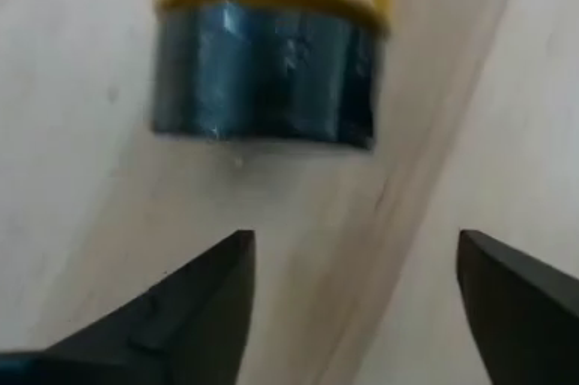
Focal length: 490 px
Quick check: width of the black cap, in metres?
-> 0.020 metres.
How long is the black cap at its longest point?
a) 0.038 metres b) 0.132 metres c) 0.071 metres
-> a)
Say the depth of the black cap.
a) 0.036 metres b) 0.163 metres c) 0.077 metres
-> c)
